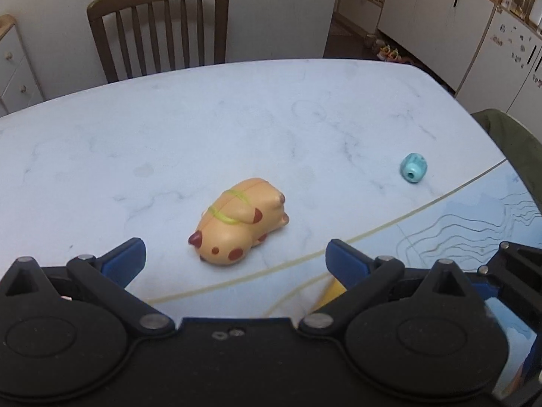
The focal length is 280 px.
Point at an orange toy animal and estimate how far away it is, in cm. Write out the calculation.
Pixel: (238, 222)
Edge pixels: (198, 252), (278, 190)
Span in the image = √((278 - 198)² + (252 - 190)²) = 101 px
True span ≈ 7.3 cm
Distance = focal length × true span / span in the image = 280 × 7.3 / 101 = 20.2 cm
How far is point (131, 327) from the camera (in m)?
0.055
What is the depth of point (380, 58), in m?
1.938
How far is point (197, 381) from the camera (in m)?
0.040
